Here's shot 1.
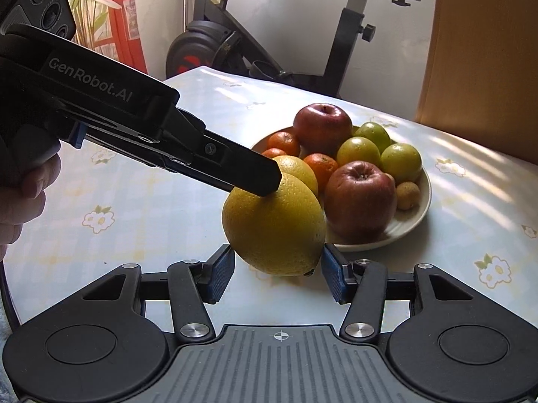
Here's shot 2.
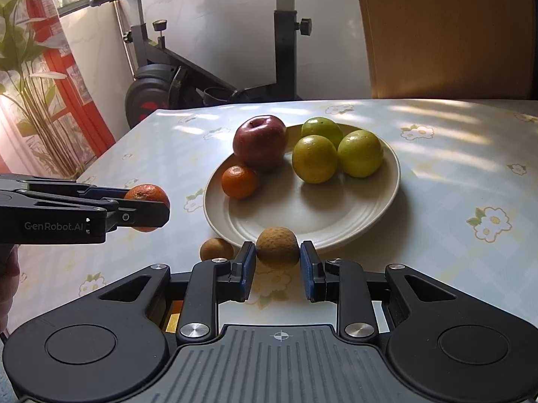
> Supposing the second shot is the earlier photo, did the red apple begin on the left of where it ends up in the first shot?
yes
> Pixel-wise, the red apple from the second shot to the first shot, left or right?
right
